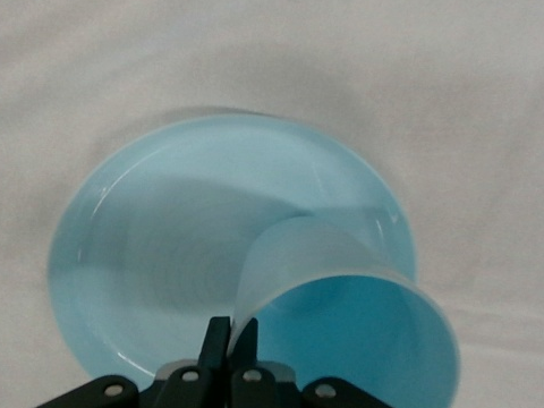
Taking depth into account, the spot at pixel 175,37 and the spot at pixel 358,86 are 9 centimeters apart.
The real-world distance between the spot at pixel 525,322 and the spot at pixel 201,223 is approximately 20 centimeters.
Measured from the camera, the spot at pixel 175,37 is 19 centimeters away.
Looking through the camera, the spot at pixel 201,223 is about 22 centimeters away.
